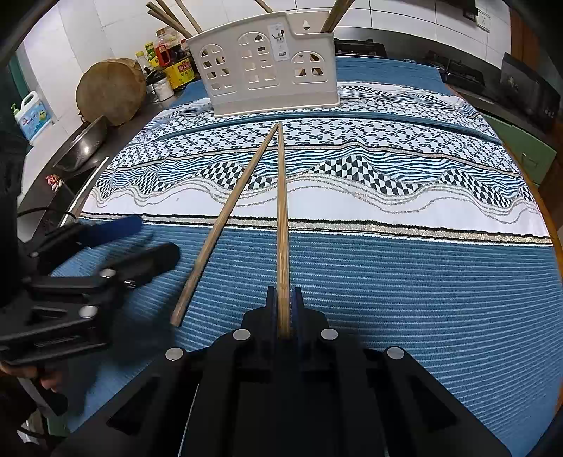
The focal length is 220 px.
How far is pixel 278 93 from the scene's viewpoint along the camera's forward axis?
0.24 m

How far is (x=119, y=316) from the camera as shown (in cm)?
14.2

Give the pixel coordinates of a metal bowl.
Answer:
[82,144]

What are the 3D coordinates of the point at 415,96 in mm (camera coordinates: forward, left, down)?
(251, -226, -239)

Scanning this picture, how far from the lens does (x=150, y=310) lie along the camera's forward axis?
14.1 cm

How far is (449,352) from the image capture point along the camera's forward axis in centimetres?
8.8

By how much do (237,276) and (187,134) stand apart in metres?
0.26

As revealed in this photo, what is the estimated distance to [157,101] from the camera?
1.981ft

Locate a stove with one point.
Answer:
(457, 73)

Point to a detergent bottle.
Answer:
(31,116)

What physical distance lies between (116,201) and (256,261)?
0.786 ft

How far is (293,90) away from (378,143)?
0.436 feet

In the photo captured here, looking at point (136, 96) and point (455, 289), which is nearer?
point (455, 289)

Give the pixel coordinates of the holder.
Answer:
(232, 44)

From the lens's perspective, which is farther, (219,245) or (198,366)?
(219,245)

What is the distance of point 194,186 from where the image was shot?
0.21m

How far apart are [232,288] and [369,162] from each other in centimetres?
15.8

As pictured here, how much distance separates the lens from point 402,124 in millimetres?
207

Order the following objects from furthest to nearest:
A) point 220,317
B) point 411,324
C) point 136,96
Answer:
point 136,96, point 220,317, point 411,324

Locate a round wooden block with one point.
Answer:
(111, 91)

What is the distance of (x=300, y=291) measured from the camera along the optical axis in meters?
0.12

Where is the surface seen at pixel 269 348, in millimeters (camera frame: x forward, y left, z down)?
(74, 4, 41)
